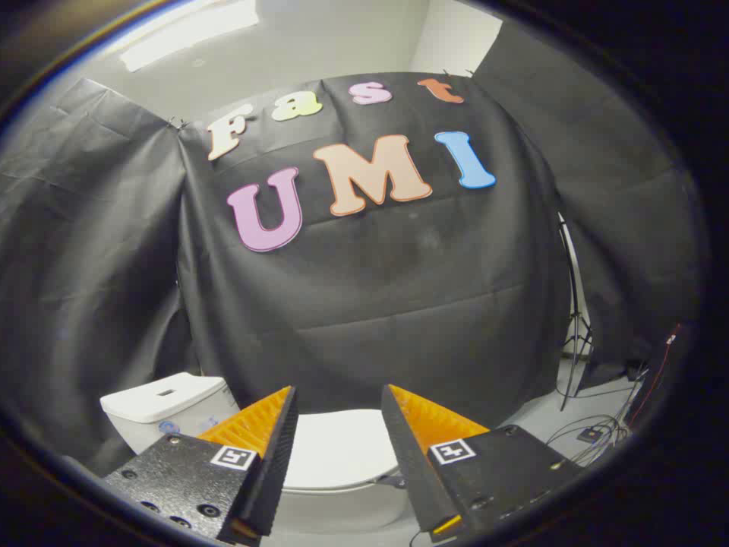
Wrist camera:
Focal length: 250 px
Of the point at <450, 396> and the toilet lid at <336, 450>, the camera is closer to the toilet lid at <336, 450>.
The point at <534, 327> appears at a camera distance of 64.4 cm.
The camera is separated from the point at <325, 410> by 67.3 cm.
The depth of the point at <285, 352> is 71.7 cm.
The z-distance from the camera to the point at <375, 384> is 67.0 cm.
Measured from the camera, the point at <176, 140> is 88.1 cm away.
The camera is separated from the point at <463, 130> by 76.7 cm.
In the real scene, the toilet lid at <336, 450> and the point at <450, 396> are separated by 42.9 cm, point to point.
